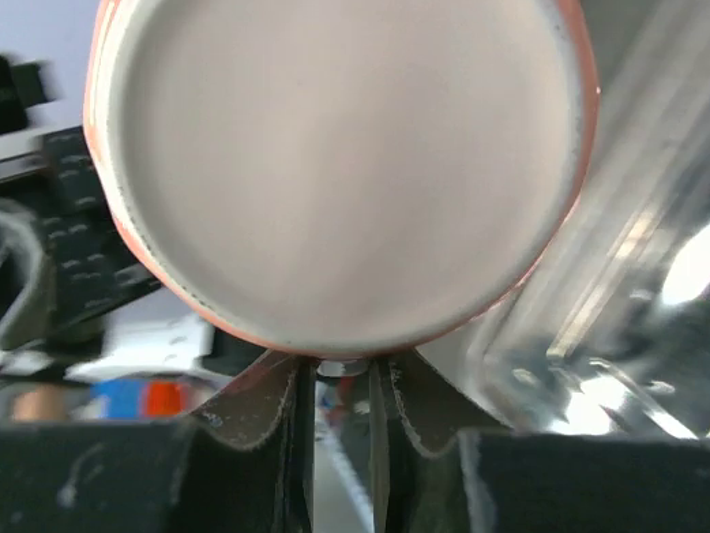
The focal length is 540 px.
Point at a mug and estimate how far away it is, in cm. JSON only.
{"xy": [340, 104], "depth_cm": 7.4}
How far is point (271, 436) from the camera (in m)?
0.06
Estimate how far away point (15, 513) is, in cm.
3.0
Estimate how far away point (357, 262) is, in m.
0.09
